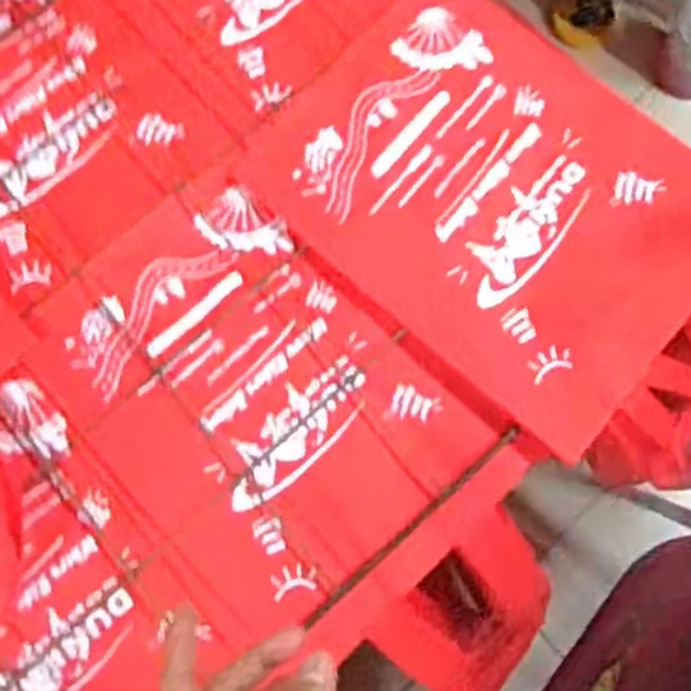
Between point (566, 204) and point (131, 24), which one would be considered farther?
point (131, 24)

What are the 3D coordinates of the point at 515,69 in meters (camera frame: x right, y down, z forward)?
(0.141, -0.229, 0.759)

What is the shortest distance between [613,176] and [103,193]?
1.387ft

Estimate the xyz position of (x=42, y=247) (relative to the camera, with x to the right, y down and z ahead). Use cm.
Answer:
(-24.5, -8.4, 81.8)

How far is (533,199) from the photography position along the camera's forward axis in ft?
2.414

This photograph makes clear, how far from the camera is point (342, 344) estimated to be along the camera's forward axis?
0.766 m

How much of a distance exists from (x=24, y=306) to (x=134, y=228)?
10.3cm

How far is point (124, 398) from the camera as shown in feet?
2.552

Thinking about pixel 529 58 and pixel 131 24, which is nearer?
pixel 529 58

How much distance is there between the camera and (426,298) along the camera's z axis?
2.445 feet

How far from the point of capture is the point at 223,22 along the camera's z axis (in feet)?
2.751

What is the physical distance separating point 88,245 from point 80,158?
0.261 ft

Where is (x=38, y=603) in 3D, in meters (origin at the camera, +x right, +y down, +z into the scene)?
(-0.221, 0.185, 0.766)

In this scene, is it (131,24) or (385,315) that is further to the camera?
(131,24)

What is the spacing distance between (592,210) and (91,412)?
0.419m

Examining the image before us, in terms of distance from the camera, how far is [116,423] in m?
0.778

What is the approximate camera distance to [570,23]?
3.761 feet

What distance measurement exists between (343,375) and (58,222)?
275mm

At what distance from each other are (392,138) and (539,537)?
1.636ft

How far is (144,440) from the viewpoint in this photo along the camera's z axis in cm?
77.5

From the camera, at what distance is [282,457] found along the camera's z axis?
2.498ft
